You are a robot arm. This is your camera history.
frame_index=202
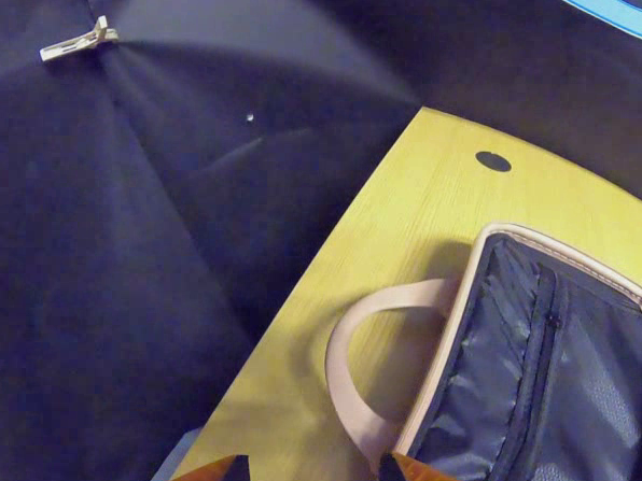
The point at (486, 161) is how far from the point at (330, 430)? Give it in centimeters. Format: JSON {"value_cm": 44}
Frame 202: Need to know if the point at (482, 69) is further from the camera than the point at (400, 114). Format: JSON {"value": false}
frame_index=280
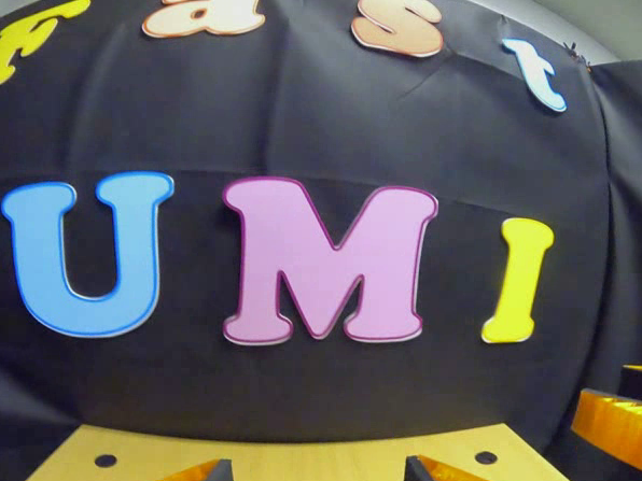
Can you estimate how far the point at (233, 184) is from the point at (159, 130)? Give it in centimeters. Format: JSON {"value_cm": 18}
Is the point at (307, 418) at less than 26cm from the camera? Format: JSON {"value": false}
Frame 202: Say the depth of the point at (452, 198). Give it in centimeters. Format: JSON {"value_cm": 39}
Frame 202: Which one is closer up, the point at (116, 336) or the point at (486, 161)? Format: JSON {"value": "point at (116, 336)"}
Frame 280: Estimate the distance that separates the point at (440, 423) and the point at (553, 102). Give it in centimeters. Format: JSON {"value_cm": 93}
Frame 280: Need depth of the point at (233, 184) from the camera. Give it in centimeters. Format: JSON {"value_cm": 56}
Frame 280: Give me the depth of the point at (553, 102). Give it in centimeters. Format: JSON {"value_cm": 64}
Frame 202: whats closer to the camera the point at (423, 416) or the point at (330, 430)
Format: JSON {"value": "point at (423, 416)"}
